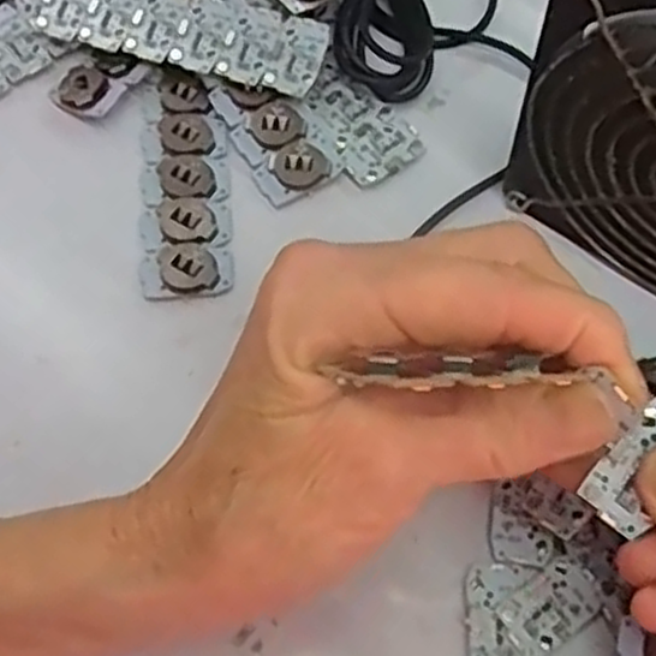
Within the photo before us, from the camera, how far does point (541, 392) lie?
0.649 feet

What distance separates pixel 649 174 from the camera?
256mm

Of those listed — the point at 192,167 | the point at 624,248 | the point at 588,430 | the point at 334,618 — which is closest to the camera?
the point at 588,430

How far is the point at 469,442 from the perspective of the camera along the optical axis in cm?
19.2

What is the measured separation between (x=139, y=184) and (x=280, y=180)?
0.162 ft

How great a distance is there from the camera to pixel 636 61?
0.740 ft

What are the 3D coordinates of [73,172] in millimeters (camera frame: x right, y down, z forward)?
(-89, -55, 326)

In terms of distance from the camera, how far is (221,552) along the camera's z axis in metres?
0.193

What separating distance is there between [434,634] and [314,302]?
0.119 metres

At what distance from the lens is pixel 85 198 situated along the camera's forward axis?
32.2 cm

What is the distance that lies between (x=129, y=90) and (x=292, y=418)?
192mm

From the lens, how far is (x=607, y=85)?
239 mm

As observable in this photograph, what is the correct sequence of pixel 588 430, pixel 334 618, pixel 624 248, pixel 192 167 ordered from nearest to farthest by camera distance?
pixel 588 430
pixel 334 618
pixel 624 248
pixel 192 167

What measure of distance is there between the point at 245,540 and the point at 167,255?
0.140m

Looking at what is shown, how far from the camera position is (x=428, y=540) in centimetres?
26.8

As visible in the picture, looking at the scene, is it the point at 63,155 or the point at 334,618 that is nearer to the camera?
the point at 334,618

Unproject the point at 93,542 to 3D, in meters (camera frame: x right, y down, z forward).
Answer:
(-0.052, 0.047, 0.211)

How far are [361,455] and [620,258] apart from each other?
15.2cm

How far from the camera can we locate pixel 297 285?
0.192 meters

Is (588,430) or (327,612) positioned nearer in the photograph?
(588,430)

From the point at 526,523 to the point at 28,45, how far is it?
9.74 inches

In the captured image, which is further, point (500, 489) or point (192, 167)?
point (192, 167)

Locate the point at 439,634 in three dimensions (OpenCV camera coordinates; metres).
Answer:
(0.031, 0.085, 0.259)
